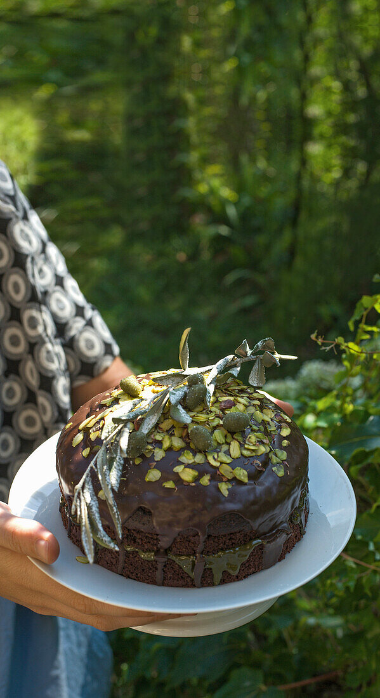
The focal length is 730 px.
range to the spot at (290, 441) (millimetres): 621
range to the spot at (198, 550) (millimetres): 573
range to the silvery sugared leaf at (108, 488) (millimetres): 547
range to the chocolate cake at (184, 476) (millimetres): 566
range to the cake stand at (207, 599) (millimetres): 550
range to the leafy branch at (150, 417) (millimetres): 571
